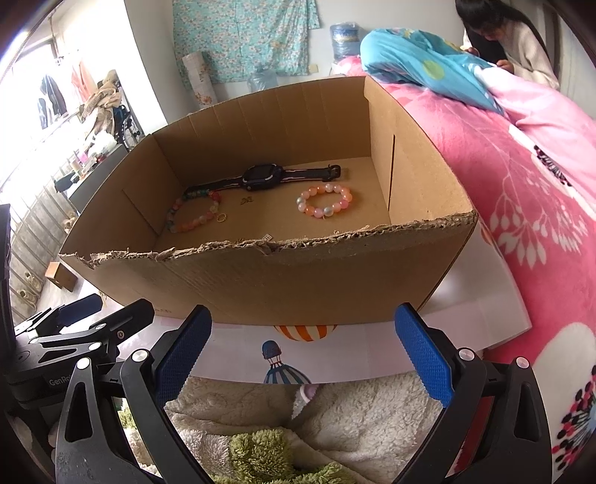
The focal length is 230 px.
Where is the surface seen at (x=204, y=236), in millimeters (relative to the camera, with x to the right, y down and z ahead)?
(-115, -9, 245)

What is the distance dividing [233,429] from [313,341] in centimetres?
12.5

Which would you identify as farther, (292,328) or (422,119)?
(422,119)

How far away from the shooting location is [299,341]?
162 mm

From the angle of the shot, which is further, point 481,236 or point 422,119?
point 422,119

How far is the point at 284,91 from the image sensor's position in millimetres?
214

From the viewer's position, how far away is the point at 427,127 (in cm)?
29.0

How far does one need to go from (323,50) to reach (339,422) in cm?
237.6

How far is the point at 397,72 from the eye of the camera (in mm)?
390

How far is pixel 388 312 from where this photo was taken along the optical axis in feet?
0.45

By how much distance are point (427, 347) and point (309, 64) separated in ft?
7.64

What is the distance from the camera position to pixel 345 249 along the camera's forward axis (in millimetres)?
79

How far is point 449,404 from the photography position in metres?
0.04

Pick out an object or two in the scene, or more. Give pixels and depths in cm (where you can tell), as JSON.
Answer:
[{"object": "large multicoloured bead bracelet", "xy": [194, 212]}, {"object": "small pink bead bracelet", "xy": [324, 199]}, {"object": "brown cardboard box", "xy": [298, 283], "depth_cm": 10.2}, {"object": "pink blanket", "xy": [522, 194]}, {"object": "black watch", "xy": [261, 176], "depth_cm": 26.5}, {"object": "gold ring", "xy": [221, 218]}]

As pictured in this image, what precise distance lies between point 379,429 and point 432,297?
0.394 ft

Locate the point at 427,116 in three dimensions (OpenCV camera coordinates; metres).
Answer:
(0.208, -0.216, 0.301)

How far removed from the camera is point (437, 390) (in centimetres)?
5.9

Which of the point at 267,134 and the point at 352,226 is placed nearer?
the point at 352,226
